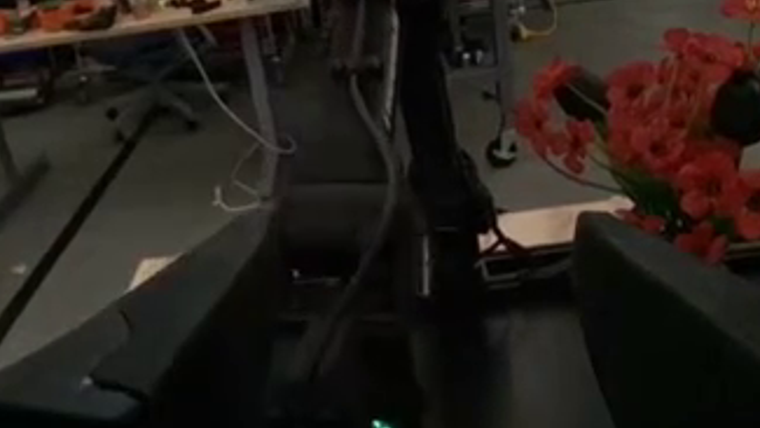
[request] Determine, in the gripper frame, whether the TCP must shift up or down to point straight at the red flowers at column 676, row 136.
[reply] down
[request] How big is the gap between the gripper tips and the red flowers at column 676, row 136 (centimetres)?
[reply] 35.8 cm
